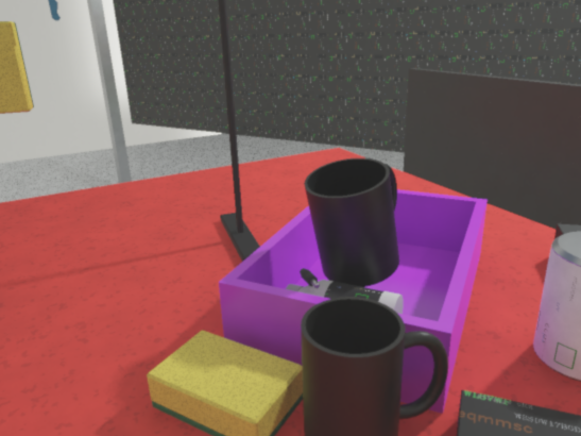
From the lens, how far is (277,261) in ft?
1.682

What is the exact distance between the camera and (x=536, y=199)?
950mm

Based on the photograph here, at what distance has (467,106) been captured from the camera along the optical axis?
1.060 m

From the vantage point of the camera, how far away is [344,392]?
29.4cm

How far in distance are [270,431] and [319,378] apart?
0.086 meters

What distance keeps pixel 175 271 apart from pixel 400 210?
0.994 feet

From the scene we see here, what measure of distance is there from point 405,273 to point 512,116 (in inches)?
22.00

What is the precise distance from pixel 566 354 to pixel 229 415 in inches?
11.01

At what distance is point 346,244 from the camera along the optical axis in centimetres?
45.2

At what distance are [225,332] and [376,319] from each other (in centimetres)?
16.7

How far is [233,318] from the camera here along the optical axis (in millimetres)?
440

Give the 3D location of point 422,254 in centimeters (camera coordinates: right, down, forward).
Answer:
(17.1, 4.8, 62.6)

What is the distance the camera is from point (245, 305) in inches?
16.84

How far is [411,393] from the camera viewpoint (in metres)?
0.385

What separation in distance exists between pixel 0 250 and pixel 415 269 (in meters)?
0.572

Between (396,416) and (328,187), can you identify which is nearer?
(396,416)

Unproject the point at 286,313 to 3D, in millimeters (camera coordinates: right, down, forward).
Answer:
(-4, 81, 411)

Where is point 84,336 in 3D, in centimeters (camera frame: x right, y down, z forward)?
(-20.8, 11.9, 49.1)

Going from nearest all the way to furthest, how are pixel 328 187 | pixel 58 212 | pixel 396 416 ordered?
pixel 396 416 → pixel 328 187 → pixel 58 212

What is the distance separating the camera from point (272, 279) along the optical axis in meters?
0.507

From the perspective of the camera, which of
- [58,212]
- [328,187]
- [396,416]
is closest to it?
[396,416]
